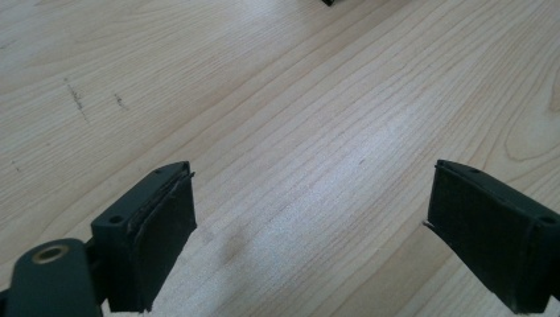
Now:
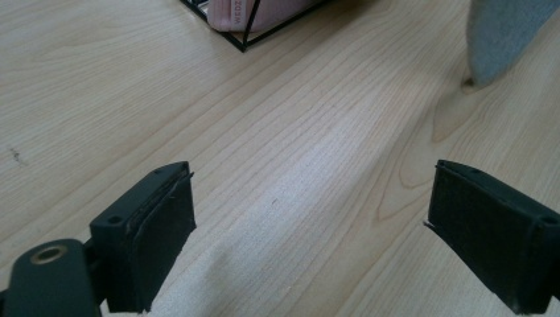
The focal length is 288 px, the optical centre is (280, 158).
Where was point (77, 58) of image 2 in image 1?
[167, 11]
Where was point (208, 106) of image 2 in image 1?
[293, 61]
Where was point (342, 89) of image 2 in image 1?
[440, 47]
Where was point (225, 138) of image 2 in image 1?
[311, 94]
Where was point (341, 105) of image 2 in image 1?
[438, 65]
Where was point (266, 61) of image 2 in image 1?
[354, 15]
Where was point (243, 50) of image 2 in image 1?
[330, 4]
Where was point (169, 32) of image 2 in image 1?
out of view
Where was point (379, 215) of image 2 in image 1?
hidden
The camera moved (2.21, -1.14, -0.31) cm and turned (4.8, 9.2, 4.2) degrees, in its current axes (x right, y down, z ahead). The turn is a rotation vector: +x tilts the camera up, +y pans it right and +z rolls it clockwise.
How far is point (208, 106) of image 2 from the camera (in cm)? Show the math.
In image 1: (293, 61)
Lens distortion: small
With the camera's turn undone = (293, 61) rotated by (-4.8, -9.2, -4.2) degrees = (241, 88)
Disparity in x = 241 − 208 = 33 px
Pixels from centre = 241 − 280 = -39 px
Depth = (focal length × move right − pixels from centre × move ahead) / disparity = (288 × 2.21 − (-39) × (-0.31)) / 33 = (636.48 − 12.09) / 33 = 624.39 / 33 = 18.9 cm
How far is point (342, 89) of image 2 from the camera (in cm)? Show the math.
In image 1: (440, 47)
Lens distortion: small
With the camera's turn undone = (440, 47) rotated by (-4.8, -9.2, -4.2) degrees = (374, 72)
Disparity in x = 374 − 342 = 32 px
Pixels from centre = 374 − 280 = 94 px
Depth = (focal length × move right − pixels from centre × move ahead) / disparity = (288 × 2.21 − 94 × (-0.31)) / 32 = (636.48 − (-29.14)) / 32 = 665.62 / 32 = 20.8 cm
